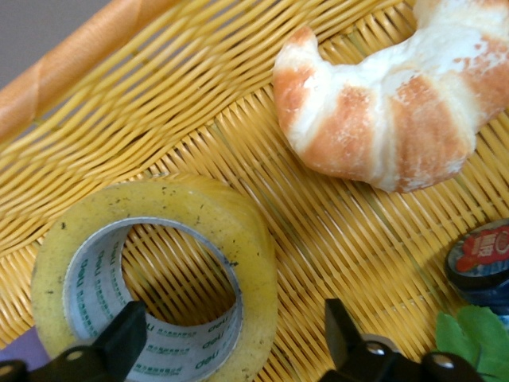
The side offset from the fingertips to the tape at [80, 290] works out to 7 centimeters to the left.
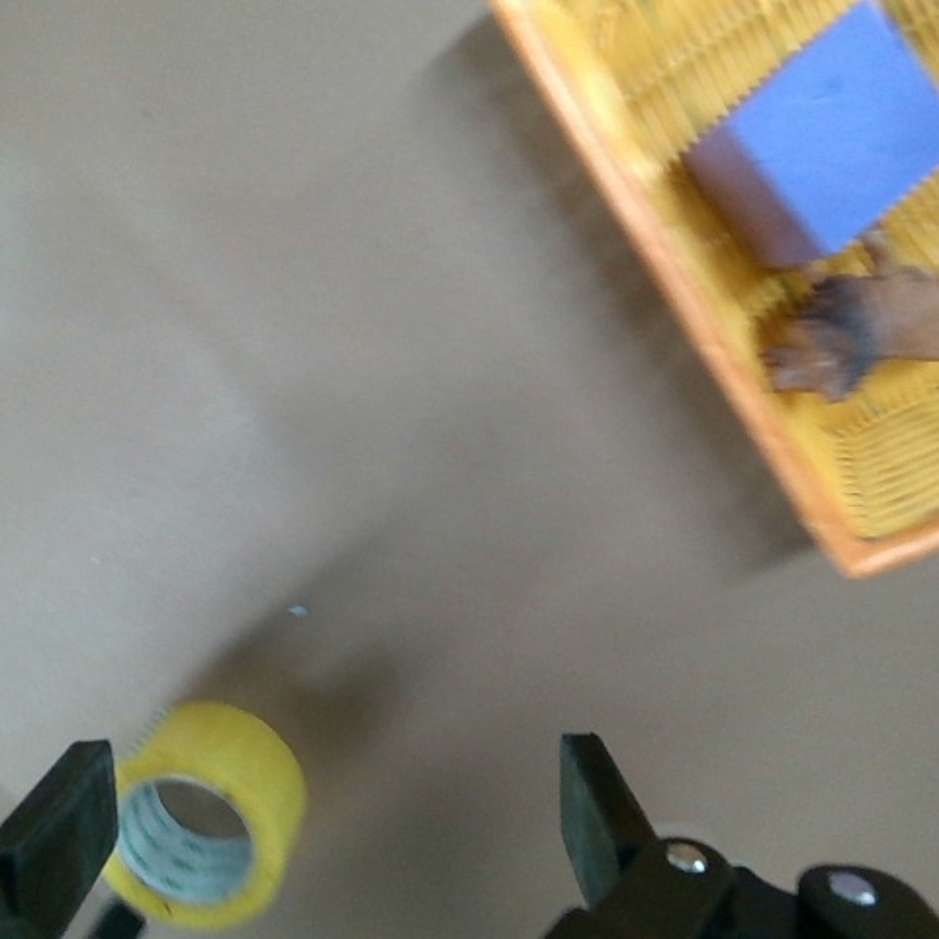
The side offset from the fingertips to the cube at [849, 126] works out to 17 centimeters to the right.
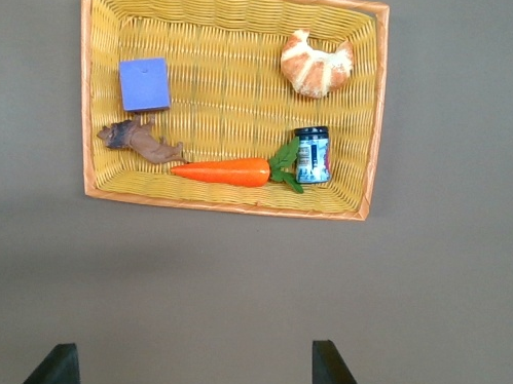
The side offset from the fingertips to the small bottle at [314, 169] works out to 14 centimeters to the right.
